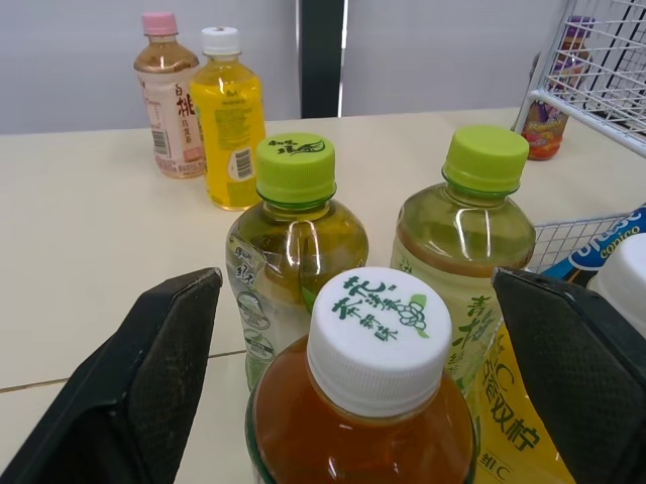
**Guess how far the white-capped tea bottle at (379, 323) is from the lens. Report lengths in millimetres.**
78 mm

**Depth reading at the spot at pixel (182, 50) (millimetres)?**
371 mm

